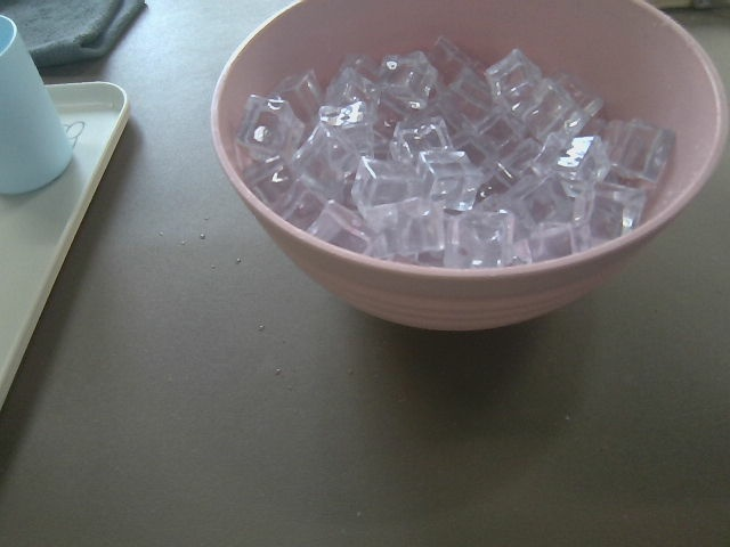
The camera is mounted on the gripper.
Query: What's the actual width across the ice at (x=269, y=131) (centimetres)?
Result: 2.8 cm
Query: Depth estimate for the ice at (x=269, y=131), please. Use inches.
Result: 9.0 in
